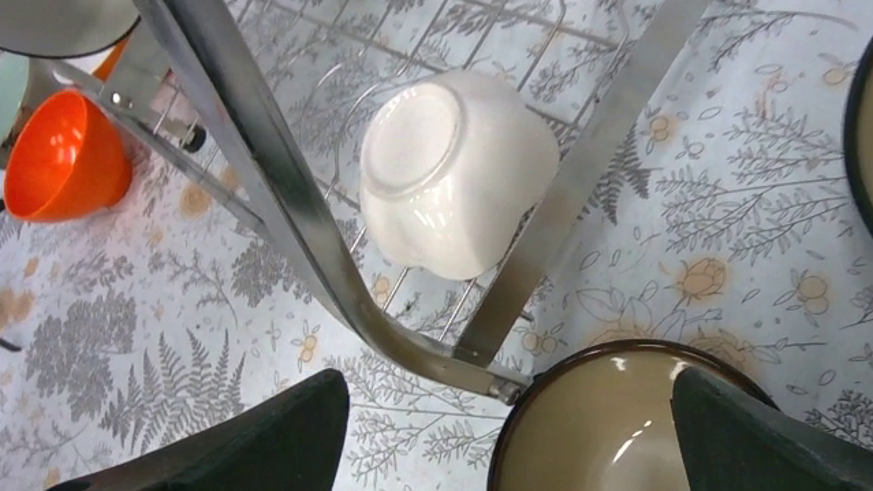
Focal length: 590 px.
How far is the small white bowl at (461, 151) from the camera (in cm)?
25.6
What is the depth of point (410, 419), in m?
0.318
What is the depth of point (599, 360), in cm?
21.9
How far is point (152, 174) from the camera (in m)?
0.495
